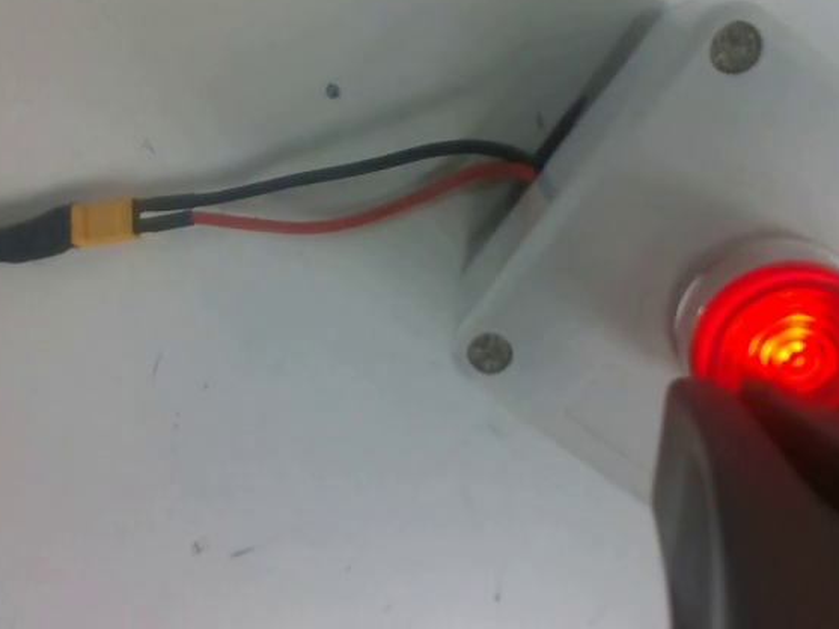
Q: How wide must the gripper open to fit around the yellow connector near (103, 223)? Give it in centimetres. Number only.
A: 1.0
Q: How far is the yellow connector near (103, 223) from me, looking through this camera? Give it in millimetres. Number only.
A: 223
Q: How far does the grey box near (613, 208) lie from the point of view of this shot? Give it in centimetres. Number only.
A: 14.0
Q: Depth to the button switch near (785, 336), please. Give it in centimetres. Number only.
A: 12.9
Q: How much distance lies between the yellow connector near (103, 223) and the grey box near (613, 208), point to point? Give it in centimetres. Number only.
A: 13.2
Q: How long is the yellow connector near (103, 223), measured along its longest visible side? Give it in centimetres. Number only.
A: 1.6
